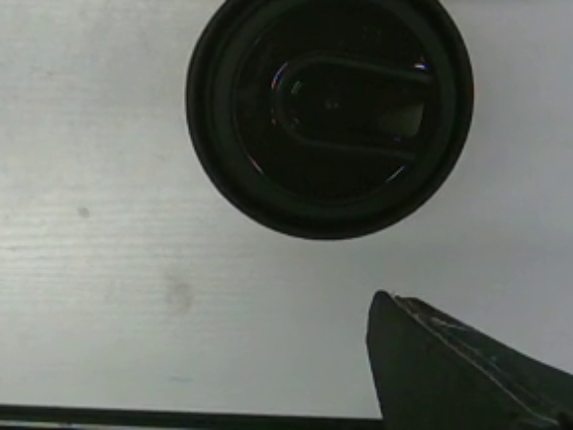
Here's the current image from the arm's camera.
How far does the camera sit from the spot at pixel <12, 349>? Depth: 352 mm.
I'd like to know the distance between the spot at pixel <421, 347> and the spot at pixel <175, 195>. roughly 231 mm
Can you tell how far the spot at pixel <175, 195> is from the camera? Depth: 343 mm.
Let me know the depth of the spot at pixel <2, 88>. About 325 mm from the camera.
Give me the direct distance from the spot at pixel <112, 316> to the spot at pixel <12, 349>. Approximately 50 mm.
